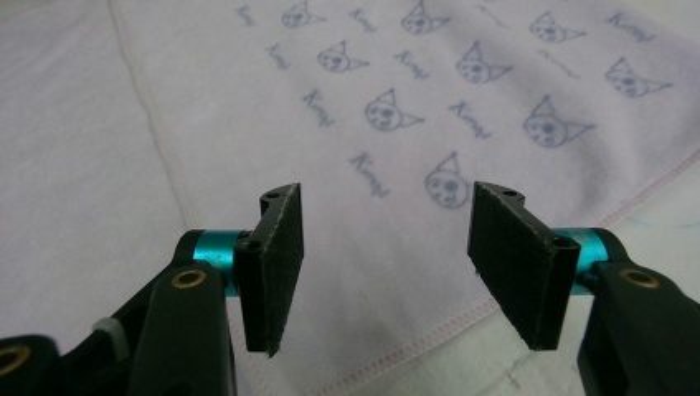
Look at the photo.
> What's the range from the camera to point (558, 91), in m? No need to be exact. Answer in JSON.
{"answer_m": 0.20}
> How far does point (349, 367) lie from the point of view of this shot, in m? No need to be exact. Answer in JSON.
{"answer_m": 0.13}
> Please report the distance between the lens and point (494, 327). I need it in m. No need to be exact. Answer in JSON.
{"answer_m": 0.14}
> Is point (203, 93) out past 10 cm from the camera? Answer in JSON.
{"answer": true}
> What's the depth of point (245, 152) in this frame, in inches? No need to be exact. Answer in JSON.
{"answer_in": 8}
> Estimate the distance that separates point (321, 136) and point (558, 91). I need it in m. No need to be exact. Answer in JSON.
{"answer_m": 0.13}
